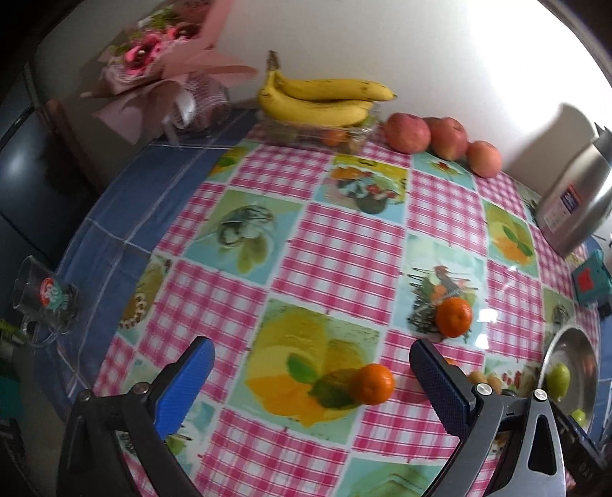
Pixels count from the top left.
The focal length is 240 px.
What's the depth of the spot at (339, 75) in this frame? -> 12.4 inches
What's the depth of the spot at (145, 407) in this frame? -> 2.1 inches
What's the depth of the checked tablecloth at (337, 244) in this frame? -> 10.1 inches
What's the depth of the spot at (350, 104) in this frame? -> 11.5 inches
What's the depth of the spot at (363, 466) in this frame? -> 6.0 inches
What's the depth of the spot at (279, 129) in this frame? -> 12.5 inches
